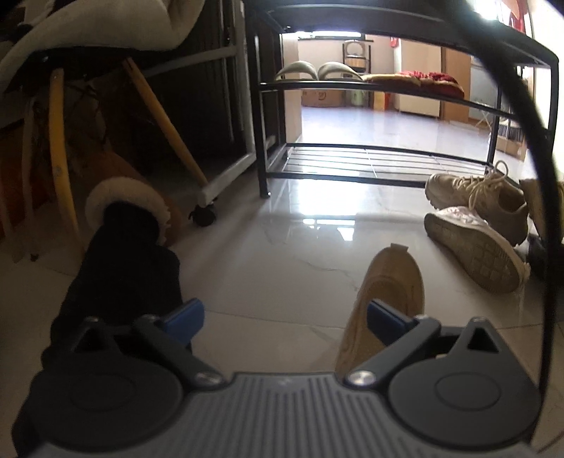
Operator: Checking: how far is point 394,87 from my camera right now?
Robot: 43.7 cm
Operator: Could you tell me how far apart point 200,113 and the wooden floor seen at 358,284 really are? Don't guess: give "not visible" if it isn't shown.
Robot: not visible
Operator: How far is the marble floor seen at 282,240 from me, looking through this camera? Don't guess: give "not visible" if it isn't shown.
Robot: 45.9 cm
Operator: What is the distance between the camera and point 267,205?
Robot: 57.2 cm
